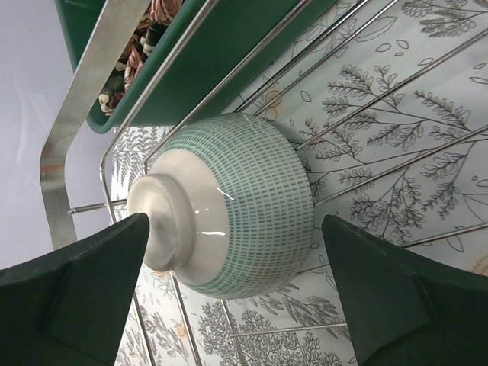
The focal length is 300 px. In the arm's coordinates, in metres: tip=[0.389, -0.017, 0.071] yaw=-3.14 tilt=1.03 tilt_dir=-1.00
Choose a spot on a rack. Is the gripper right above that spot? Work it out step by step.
Rack: pixel (119, 18)
Where the gripper would land: (235, 221)
Gap right in the picture ≈ -0.004 m
Gap up in the picture ≈ 0.079 m
Picture right, in the arm's axes = (cos(yaw), sin(yaw)) = (cos(-3.14), sin(-3.14)) = (-1.000, -0.002)
Picture up, in the arm's axes = (-sin(yaw), cos(yaw)) = (0.002, -1.000)
Move = gap right · picture right + gap up · picture up = -0.004 · (-1.000, -0.002) + 0.079 · (0.002, -1.000) = (0.004, -0.079) m
New position = tip + move = (0.389, -0.017) + (0.004, -0.079) = (0.393, -0.096) m
Length of the move = √(0.004² + (-0.079)²) = 0.079 m
Lined up (within 0.02 m)? 0.079 ≥ 0.02, so no
